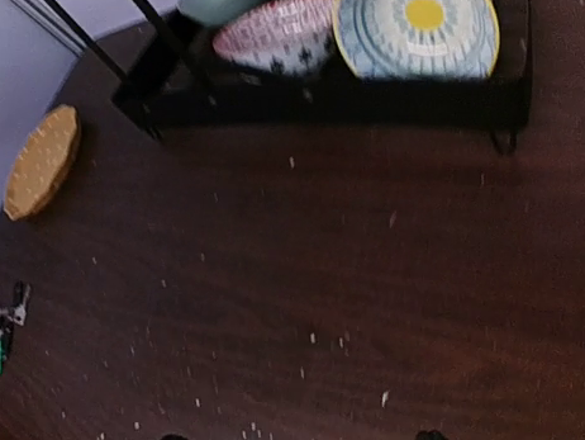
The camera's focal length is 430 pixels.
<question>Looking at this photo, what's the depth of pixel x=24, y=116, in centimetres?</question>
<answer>72.7 centimetres</answer>
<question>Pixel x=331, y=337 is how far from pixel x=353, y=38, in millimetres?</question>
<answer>227 millimetres</answer>
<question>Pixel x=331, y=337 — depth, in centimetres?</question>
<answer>29.0 centimetres</answer>
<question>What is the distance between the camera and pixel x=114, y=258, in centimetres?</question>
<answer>43.4 centimetres</answer>
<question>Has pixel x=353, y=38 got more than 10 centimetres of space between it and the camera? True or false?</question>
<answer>true</answer>
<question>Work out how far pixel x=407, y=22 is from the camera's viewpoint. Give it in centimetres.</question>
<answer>31.0 centimetres</answer>
